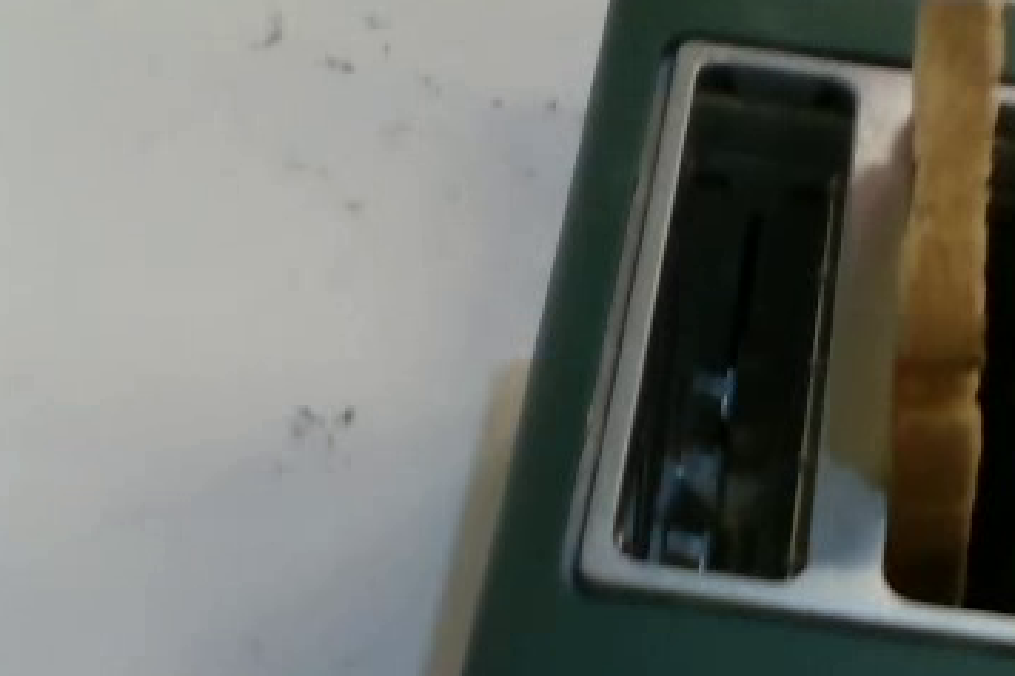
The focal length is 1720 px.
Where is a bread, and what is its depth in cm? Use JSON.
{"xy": [962, 27], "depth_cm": 31.2}
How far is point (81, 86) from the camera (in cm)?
55.2
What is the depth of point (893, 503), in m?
0.310
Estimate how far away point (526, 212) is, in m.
0.544
